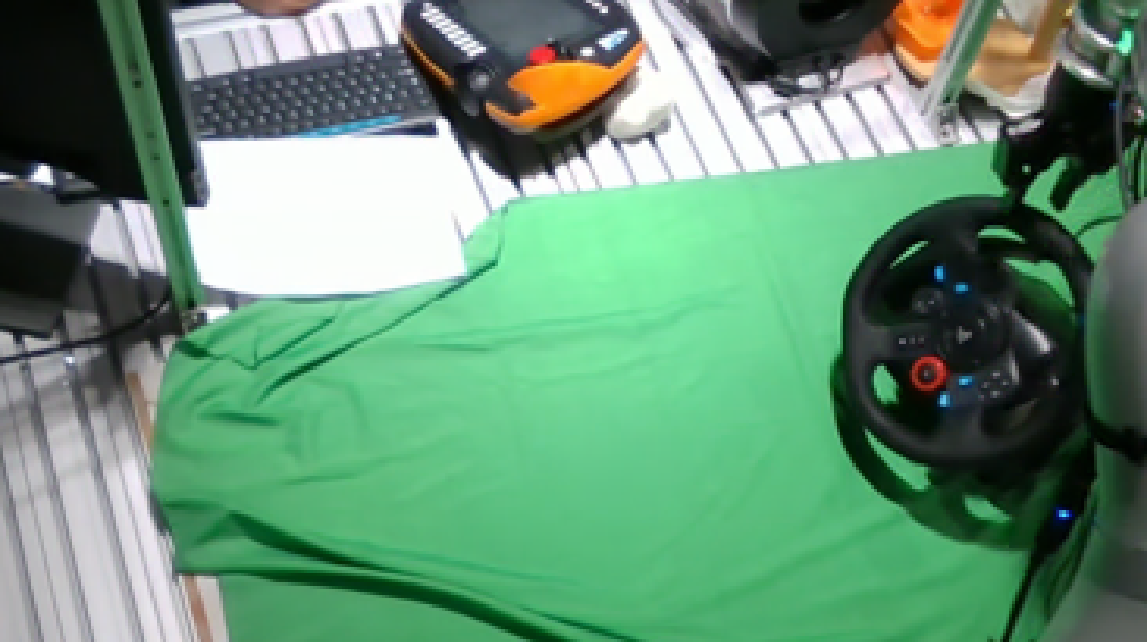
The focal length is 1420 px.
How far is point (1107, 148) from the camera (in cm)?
136.2
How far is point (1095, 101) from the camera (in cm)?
124.9
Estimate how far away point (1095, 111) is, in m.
1.25
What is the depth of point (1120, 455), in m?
0.94
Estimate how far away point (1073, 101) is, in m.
1.26
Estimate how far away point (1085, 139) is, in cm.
131.3
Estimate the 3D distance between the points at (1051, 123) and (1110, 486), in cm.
47.3
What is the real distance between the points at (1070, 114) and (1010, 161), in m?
0.07
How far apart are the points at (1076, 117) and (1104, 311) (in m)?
0.42
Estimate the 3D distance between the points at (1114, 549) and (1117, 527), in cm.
1.5
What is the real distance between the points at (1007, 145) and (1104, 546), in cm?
49.9
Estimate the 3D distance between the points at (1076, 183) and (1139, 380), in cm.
53.0
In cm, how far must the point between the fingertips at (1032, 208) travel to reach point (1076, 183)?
4.6
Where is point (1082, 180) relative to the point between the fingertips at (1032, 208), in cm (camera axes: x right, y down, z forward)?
3.7, -2.0, -3.4
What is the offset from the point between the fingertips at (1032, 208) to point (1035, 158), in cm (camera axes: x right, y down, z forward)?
-1.7, -3.3, -6.4
